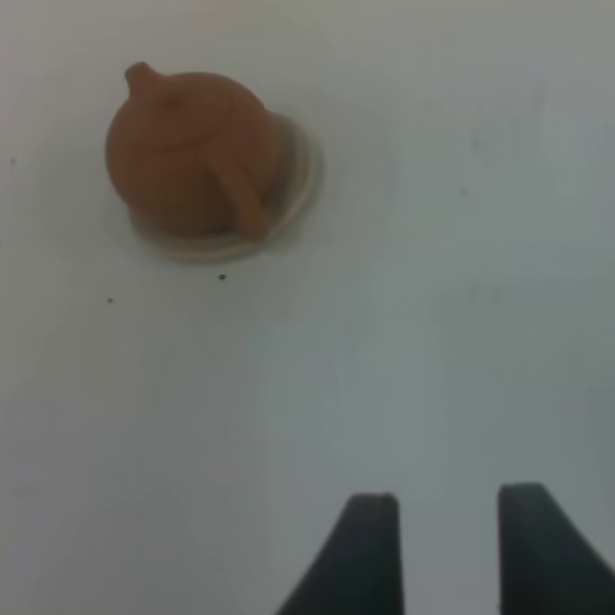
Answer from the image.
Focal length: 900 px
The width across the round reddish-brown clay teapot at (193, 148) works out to 8.4cm.
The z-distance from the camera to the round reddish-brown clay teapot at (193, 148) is 43.8cm.
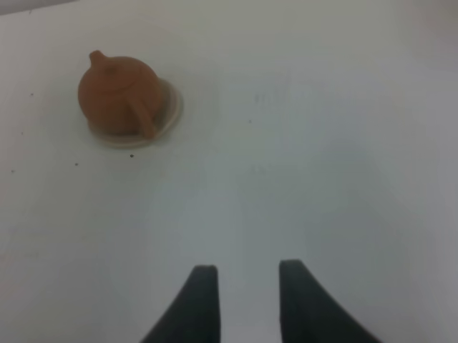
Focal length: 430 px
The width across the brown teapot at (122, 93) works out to 9.0cm.
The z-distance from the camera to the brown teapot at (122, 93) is 43.7cm.
